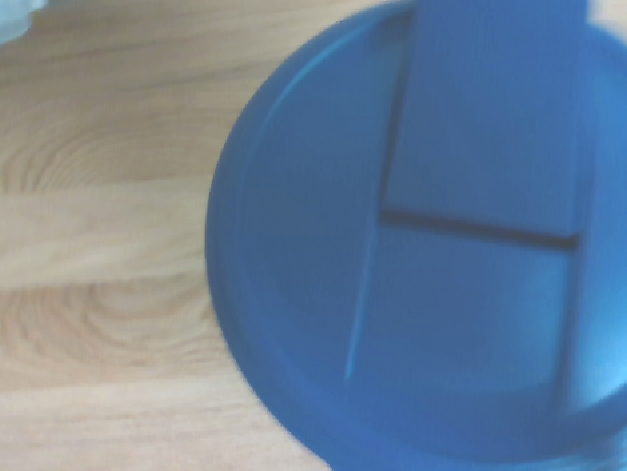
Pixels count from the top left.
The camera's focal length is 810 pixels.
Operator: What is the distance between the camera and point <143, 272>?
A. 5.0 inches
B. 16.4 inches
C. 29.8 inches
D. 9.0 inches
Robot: B
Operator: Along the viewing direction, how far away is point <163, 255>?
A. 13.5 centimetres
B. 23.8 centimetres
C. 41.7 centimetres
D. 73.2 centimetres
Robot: C
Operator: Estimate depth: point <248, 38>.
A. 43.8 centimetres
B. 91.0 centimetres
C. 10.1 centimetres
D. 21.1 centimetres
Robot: A
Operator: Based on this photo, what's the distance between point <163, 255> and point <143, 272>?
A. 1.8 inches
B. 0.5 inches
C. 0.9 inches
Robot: B
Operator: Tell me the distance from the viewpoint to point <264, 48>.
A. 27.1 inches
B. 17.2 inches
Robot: B
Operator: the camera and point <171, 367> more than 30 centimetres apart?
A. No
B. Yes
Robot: B
